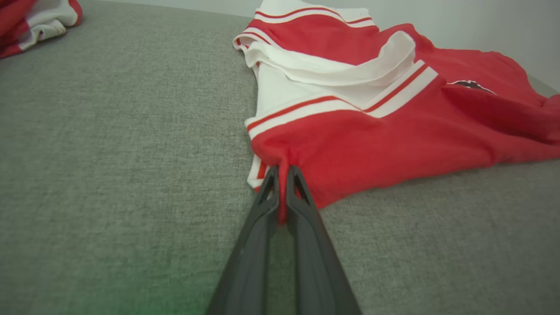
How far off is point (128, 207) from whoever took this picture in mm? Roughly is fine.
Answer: Roughly 85 mm.
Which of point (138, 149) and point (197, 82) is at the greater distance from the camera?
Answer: Point (197, 82).
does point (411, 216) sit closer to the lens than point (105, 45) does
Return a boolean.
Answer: True
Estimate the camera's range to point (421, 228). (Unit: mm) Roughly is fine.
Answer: Roughly 104 mm.
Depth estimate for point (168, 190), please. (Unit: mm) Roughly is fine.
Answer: Roughly 92 mm.
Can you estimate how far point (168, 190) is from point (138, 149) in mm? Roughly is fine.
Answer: Roughly 29 mm.
